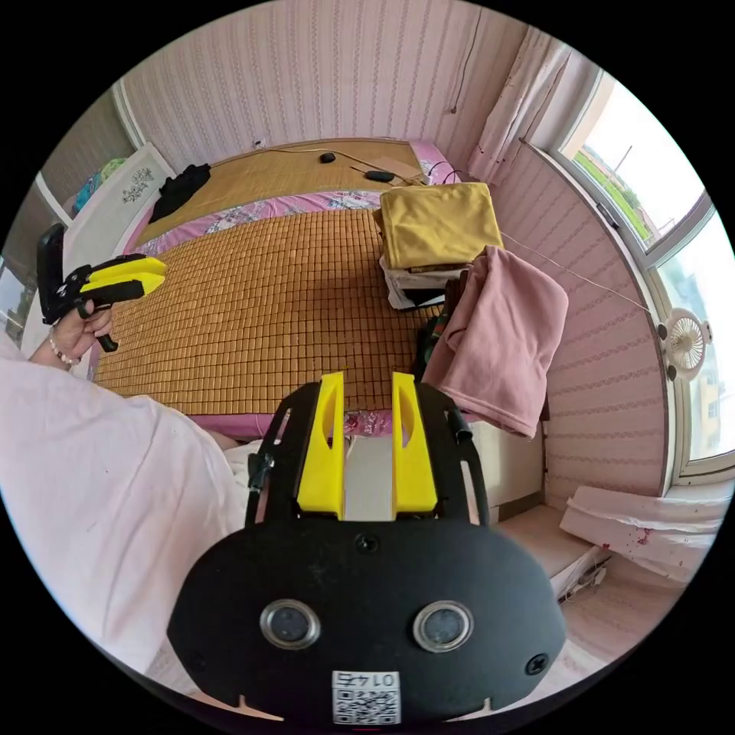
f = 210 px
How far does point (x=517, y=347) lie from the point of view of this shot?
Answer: Measured from the camera, point (x=517, y=347) is 307 mm away.
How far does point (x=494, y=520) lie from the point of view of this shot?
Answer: Measured from the camera, point (x=494, y=520) is 943 mm away.
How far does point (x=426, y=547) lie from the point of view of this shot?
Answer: Measured from the camera, point (x=426, y=547) is 42 mm away.
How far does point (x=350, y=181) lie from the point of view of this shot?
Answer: Measured from the camera, point (x=350, y=181) is 763 mm away.
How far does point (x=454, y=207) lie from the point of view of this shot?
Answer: Measured from the camera, point (x=454, y=207) is 380 mm away.
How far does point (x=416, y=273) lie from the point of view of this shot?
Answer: Measured from the camera, point (x=416, y=273) is 413 mm away.
